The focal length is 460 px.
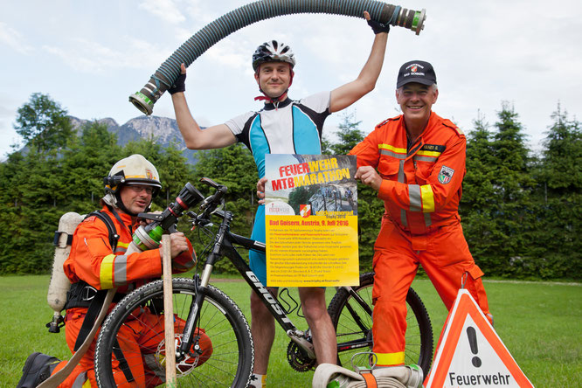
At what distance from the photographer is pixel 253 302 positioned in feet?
12.5

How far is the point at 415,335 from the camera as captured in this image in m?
4.32

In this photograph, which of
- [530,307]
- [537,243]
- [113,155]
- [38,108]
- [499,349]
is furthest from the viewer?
[38,108]

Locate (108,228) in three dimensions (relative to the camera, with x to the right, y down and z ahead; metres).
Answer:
(-1.44, 0.27, 3.61)

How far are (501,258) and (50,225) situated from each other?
78.8 ft

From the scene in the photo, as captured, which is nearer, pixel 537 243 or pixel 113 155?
pixel 537 243

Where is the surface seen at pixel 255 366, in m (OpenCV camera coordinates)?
(-0.29, 1.42, 3.74)

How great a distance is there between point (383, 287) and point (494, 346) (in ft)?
2.74

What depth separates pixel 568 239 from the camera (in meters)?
22.0

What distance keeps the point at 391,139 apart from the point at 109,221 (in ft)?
7.66

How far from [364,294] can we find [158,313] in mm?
1804

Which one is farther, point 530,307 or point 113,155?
point 113,155

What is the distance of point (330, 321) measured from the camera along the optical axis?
3.55 m

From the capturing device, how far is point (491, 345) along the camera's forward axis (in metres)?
2.87

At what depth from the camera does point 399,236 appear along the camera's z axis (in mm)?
3588

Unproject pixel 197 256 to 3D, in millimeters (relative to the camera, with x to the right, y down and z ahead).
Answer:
(-788, 524, 3820)

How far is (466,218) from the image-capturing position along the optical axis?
23297 mm

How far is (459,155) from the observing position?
3393 millimetres

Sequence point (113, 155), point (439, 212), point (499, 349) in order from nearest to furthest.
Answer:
point (499, 349)
point (439, 212)
point (113, 155)

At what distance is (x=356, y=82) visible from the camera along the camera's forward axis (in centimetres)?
373

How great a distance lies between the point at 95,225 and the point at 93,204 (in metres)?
23.9

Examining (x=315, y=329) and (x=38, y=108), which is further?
(x=38, y=108)

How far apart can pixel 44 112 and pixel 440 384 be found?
59.9 meters
